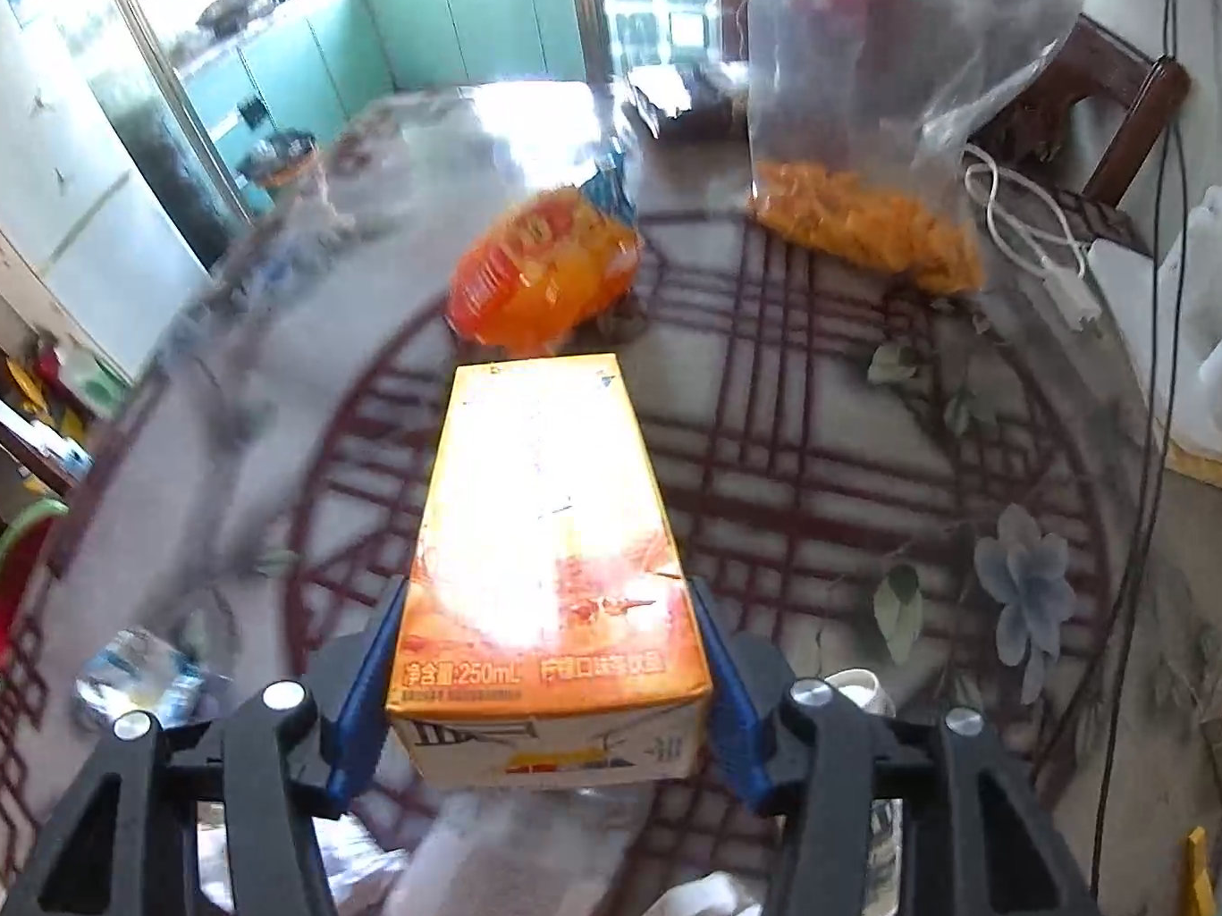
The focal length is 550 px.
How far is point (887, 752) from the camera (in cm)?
6.3
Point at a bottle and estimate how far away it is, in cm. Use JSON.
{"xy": [818, 95], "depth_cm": 25.7}
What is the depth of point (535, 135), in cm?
42.7
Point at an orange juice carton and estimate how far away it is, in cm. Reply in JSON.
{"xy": [550, 659], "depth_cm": 9.1}
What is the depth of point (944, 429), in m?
0.228
